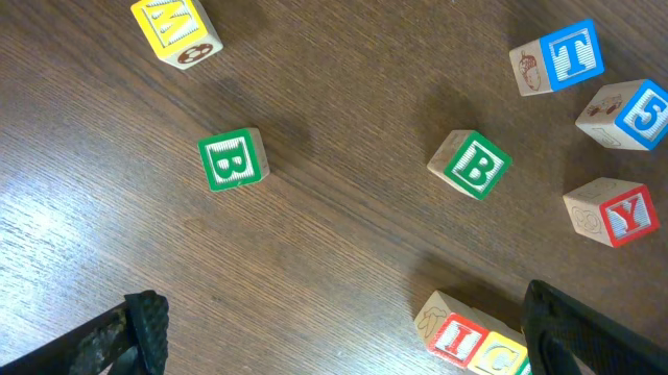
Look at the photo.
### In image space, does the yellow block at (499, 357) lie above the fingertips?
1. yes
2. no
2

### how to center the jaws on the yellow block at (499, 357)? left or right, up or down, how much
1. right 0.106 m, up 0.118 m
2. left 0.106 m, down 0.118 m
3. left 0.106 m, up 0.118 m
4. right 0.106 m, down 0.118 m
4

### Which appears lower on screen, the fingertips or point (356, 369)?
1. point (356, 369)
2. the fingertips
1

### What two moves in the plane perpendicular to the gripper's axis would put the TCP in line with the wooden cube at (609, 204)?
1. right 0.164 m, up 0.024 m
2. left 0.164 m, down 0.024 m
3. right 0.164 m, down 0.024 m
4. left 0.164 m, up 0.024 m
3

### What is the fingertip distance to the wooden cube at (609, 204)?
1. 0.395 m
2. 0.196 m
2

